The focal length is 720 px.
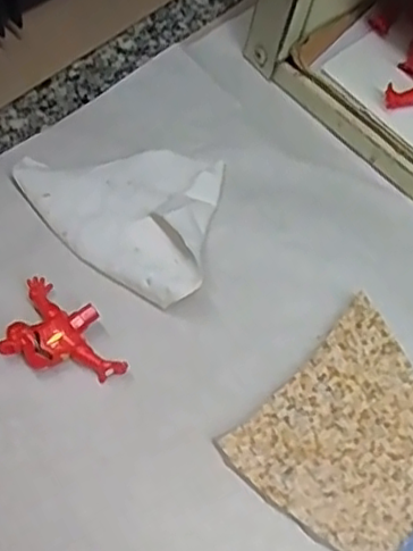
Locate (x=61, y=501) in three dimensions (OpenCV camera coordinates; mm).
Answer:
(-51, 80, 250)

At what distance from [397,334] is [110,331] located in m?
0.11

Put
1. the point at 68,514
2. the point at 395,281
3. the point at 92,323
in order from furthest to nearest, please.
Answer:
the point at 395,281, the point at 92,323, the point at 68,514

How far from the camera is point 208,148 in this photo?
0.32 meters

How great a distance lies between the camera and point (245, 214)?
1.025 ft

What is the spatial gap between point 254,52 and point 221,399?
165 mm

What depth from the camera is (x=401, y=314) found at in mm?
298

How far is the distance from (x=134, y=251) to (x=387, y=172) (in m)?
0.12

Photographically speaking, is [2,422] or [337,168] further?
[337,168]

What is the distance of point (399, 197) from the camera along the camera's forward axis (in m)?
0.32

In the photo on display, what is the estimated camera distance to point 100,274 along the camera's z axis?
0.29 meters

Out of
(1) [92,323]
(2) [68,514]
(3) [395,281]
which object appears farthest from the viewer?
(3) [395,281]

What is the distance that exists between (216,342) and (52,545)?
0.10 metres

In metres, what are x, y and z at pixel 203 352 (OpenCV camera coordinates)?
(-0.001, 0.030, 0.284)

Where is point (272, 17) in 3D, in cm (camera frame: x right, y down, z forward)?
(2.8, -11.0, 31.6)

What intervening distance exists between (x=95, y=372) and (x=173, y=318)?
0.04 meters

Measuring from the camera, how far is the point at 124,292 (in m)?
0.29

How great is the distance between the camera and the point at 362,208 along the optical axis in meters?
0.32

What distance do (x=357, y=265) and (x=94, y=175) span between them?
0.12 m

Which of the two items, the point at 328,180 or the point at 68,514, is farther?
the point at 328,180

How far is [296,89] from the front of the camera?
1.106ft

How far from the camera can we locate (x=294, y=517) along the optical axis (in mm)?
254

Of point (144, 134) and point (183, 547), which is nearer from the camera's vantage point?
point (183, 547)
